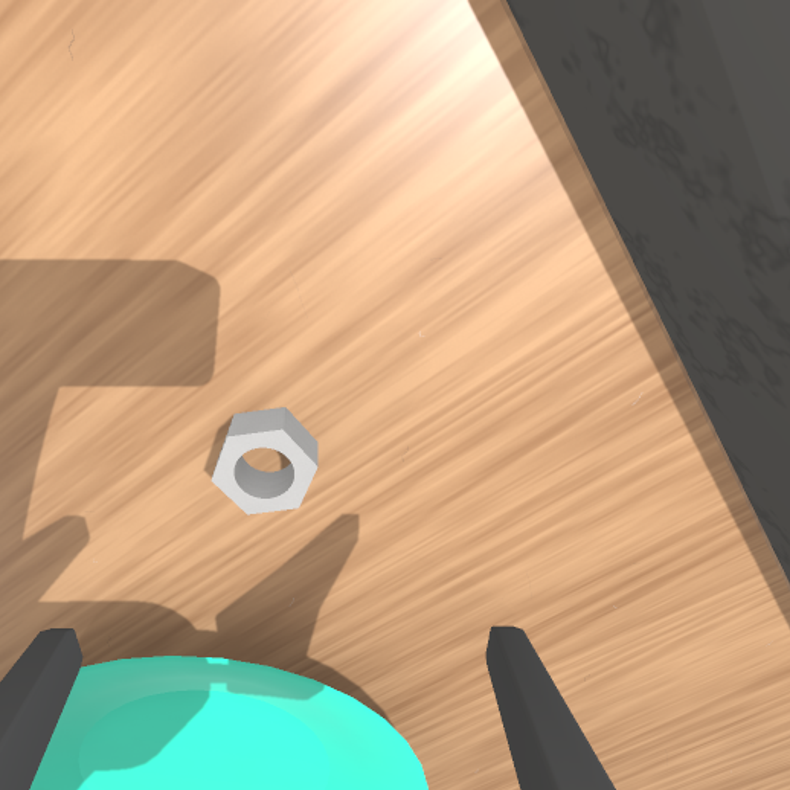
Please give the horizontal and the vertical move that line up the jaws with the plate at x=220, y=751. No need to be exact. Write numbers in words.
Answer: five centimetres to the left / eighteen centimetres down
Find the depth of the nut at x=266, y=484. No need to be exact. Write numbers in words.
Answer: twenty centimetres
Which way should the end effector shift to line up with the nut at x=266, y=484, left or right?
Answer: left
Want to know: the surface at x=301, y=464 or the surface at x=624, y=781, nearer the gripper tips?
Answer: the surface at x=301, y=464
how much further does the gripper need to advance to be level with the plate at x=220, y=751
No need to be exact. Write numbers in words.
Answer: eight centimetres
